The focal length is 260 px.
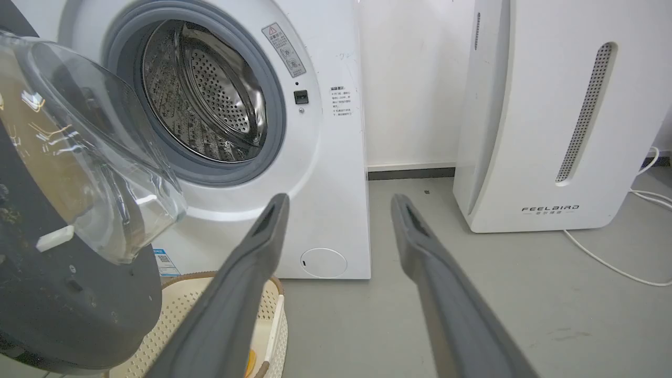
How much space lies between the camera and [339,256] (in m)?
0.61

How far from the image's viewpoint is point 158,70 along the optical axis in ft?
2.24

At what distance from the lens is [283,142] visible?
48.1cm

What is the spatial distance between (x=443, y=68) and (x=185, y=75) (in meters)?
0.82

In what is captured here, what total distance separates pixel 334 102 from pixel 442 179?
0.76 m

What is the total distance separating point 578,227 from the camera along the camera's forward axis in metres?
0.69

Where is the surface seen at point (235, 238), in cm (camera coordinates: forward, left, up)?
(60.3, 23.1, -12.1)

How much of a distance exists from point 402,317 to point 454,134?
66.0 centimetres

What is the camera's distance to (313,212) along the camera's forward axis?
53.9 cm

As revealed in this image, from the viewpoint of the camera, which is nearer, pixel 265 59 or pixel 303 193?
pixel 265 59

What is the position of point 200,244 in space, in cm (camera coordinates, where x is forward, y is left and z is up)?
(63.0, 32.8, -14.2)

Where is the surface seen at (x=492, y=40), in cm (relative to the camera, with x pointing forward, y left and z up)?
(51.6, -32.5, 30.1)

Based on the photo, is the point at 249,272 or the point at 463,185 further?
the point at 463,185

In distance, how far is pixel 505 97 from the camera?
0.53 m

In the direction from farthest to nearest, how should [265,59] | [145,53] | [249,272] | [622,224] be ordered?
1. [622,224]
2. [145,53]
3. [265,59]
4. [249,272]

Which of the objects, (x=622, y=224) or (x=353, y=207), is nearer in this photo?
(x=353, y=207)

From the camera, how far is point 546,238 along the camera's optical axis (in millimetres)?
705

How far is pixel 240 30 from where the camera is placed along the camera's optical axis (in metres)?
0.39

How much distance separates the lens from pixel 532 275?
2.031 ft

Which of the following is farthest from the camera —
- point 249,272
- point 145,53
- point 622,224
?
point 622,224

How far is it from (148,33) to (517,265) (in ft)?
3.12

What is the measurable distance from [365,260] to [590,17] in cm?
63.2

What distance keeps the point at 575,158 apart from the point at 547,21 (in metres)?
0.32
